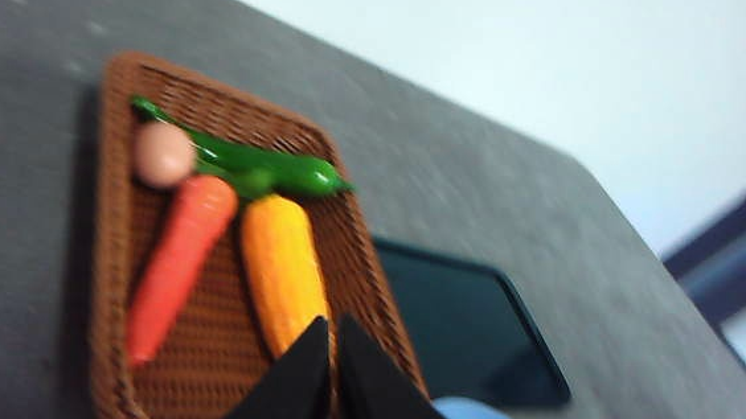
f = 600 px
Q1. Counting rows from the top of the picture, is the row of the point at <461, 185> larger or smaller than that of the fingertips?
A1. The row number is smaller for the point at <461, 185>.

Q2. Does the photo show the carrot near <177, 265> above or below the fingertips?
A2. In the photo, the carrot near <177, 265> is above the fingertips.

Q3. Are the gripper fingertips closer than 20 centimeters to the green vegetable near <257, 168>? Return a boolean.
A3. False

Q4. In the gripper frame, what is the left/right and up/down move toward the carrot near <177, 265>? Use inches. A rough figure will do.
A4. In the tool frame, pointing the fingers straight at the carrot near <177, 265> calls for a shift of 4 inches to the left and 4 inches down.

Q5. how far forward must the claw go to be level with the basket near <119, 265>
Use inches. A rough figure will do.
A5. 6 inches along the approach axis.

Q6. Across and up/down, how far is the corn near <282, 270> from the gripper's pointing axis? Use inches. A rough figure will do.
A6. The in-plane displacement from the gripper axis to the corn near <282, 270> amounts to 1 inch to the left and 4 inches down.

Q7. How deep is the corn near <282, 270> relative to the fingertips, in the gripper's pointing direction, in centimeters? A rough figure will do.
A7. 23 centimeters in the pointing direction.

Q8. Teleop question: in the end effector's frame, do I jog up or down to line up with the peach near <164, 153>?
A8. To aim directly at the peach near <164, 153>, the end effector must shift, in its own frame, down.

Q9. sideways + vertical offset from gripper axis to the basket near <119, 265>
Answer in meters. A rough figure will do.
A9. To center the basket near <119, 265> on the tool axis, the gripper moves 0.11 meters to the left and 0.07 meters down.

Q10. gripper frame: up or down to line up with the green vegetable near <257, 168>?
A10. In the end effector's frame, pointing straight at the green vegetable near <257, 168> requires the gripper to move down.

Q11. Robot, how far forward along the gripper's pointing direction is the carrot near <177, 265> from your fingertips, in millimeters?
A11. Approx. 207 millimeters.

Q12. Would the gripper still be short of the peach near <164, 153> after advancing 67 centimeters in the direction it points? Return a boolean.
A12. False

